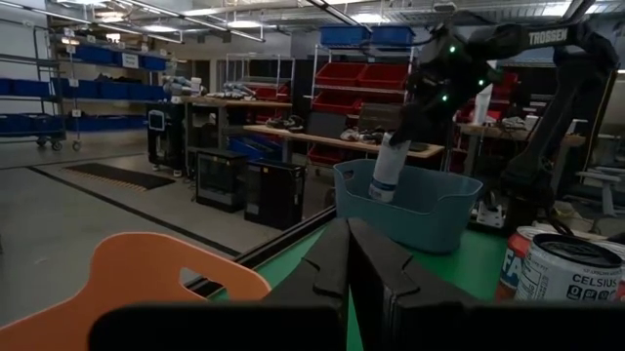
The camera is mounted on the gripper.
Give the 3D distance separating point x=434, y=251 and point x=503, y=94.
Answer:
3526 mm
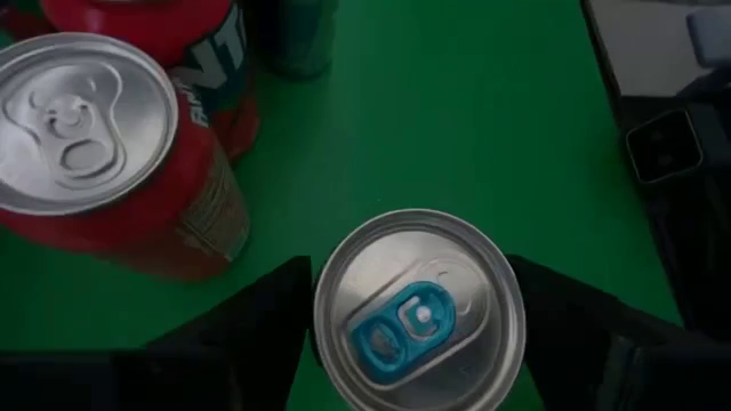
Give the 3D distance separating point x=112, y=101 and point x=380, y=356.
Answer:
102 mm
